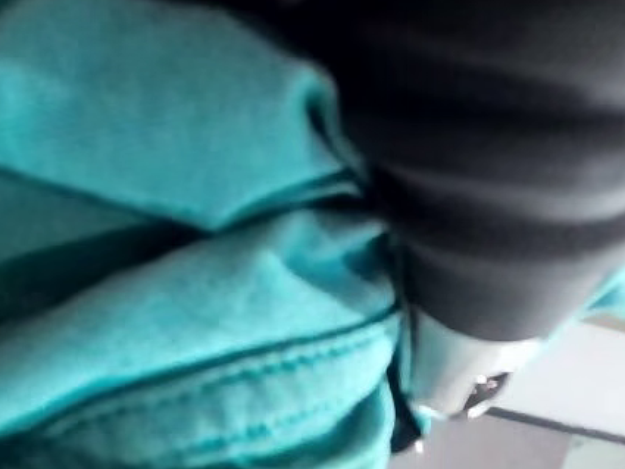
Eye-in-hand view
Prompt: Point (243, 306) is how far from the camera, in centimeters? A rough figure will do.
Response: 6 cm.

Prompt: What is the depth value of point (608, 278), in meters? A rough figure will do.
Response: 0.07 m.

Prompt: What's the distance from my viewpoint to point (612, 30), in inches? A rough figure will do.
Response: 2 in.

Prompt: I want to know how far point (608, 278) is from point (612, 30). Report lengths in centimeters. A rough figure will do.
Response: 4 cm.

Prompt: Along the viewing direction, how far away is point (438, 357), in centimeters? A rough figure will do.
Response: 8 cm.

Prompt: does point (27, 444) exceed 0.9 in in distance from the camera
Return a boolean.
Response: True

